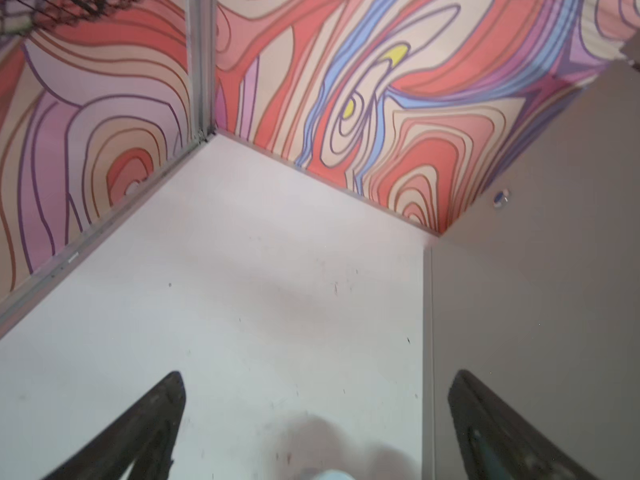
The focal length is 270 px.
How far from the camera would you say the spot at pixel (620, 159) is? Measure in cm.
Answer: 22.9
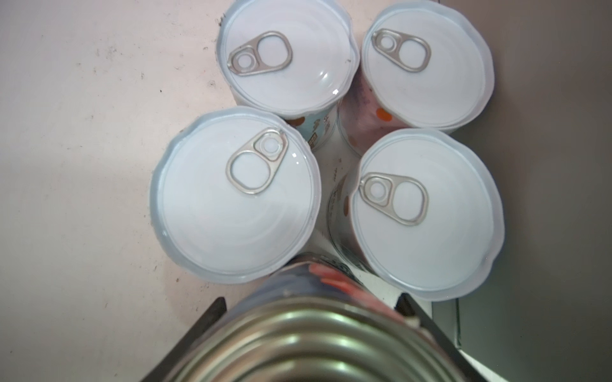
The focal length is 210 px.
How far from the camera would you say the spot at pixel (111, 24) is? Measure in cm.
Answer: 17.5
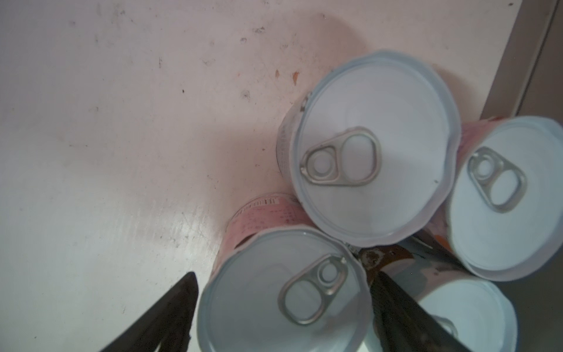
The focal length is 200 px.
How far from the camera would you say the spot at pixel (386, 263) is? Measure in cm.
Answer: 11.6
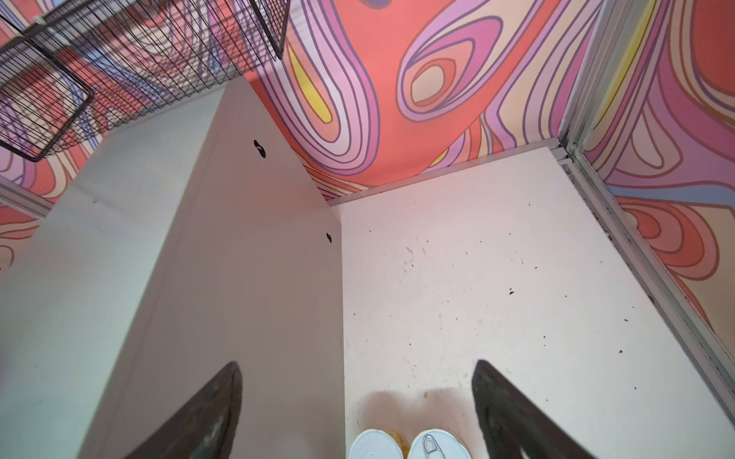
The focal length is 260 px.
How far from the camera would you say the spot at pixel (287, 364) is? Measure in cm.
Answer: 28.8
